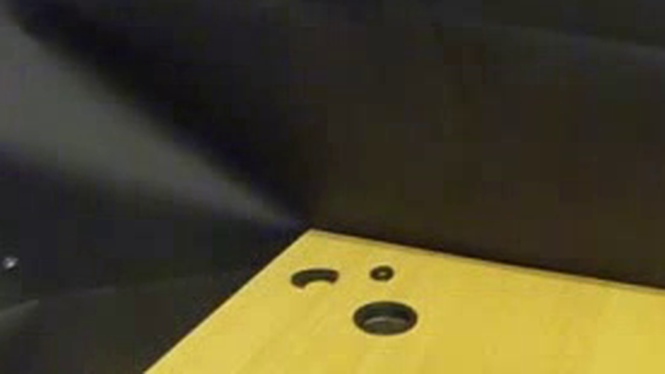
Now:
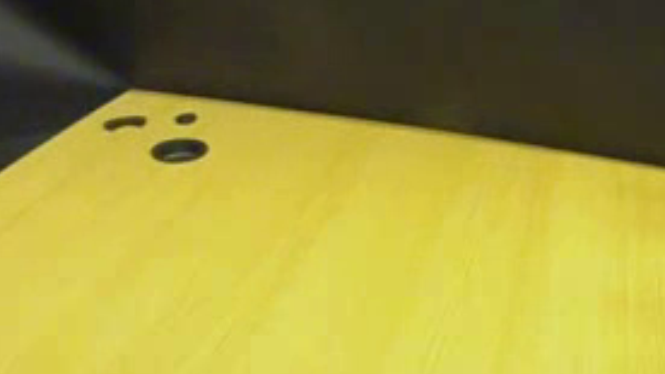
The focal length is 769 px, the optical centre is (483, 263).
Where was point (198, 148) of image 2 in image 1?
[404, 314]
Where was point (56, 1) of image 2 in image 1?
[225, 129]
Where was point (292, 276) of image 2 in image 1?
out of view
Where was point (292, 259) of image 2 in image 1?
out of view
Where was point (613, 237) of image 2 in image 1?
out of view
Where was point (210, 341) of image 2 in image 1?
out of view
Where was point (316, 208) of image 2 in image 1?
out of view
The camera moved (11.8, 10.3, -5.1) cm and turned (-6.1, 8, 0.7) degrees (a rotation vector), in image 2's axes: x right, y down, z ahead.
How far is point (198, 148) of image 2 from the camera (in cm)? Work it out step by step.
In image 1: (404, 314)
Lens distortion: too large to triangulate
Estimated depth ≈ 67.6 cm
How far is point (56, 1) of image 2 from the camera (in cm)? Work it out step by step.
In image 1: (225, 129)
Lens distortion: too large to triangulate
Estimated depth ≈ 65.8 cm
